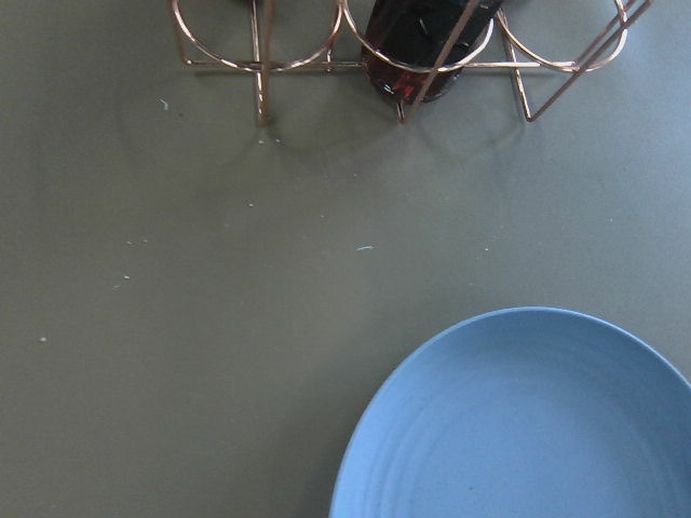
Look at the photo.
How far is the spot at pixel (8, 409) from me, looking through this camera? It's 24.3 cm away.
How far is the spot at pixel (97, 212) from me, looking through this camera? It's 27.5 cm away.
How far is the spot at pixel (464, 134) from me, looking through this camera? It's 33.0 cm away.
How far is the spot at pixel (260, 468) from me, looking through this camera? It's 25.6 cm away.
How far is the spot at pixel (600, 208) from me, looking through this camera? It's 33.2 cm away.
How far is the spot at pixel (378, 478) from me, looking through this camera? It's 25.3 cm away.
